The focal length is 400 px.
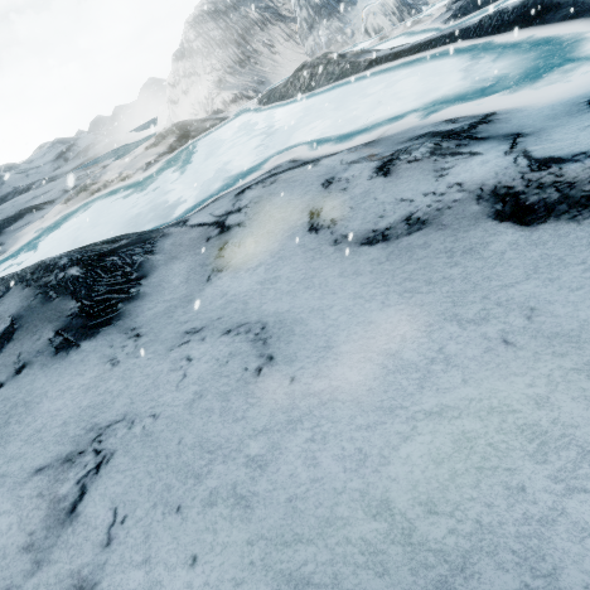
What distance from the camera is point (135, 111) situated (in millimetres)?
52206

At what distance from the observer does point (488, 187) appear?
3.69 m

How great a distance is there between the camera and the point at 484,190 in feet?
12.1

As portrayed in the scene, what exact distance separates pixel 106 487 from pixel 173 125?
18.3m

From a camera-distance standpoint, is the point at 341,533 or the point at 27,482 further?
the point at 27,482

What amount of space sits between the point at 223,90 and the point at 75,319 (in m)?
18.3

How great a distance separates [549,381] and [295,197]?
436 centimetres

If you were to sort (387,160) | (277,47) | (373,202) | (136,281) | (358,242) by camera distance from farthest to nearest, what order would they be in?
(277,47) → (136,281) → (387,160) → (373,202) → (358,242)

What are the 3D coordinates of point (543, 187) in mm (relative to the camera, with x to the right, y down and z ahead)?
(2105, -915, 3323)

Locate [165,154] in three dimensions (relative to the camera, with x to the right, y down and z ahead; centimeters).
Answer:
(-519, -570, 1630)

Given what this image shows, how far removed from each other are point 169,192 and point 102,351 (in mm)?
8750

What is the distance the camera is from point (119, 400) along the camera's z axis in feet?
12.0

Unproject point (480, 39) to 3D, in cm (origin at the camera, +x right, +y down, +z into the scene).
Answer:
(472, -648, 993)

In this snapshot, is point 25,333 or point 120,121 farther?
point 120,121

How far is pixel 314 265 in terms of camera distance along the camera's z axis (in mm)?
4220

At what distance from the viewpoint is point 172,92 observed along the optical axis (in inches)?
917

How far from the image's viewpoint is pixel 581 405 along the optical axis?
6.67 feet

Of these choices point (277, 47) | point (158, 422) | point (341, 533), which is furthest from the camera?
point (277, 47)

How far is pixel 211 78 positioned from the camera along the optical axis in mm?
21560

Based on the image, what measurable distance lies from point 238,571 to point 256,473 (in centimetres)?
53

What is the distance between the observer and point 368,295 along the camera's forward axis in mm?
3491

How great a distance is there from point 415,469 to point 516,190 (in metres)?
2.61

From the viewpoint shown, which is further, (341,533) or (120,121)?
(120,121)
